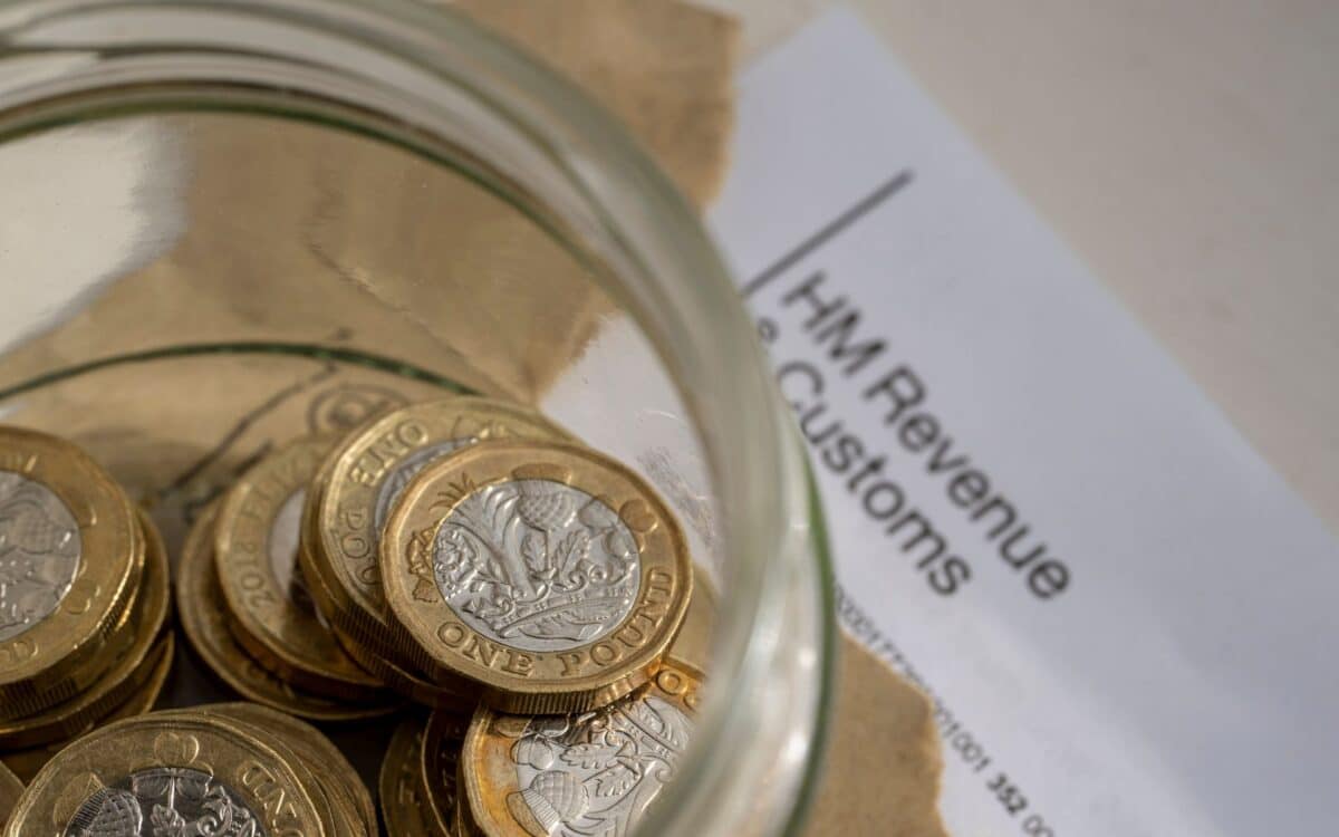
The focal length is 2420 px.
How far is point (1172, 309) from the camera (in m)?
0.246
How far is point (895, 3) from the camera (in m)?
0.257
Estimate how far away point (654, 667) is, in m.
0.179
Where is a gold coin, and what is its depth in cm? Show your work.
Position in the image: (537, 574)
Endpoints: (387, 530), (682, 618)
Apparent size = sqrt((682 - 387)^2 + (618 - 530)^2) = 308 px
Real size: about 2.3 cm
Distance from the camera = focal length * real size / apparent size = 2420 * 2.3 / 308 = 18.1 cm
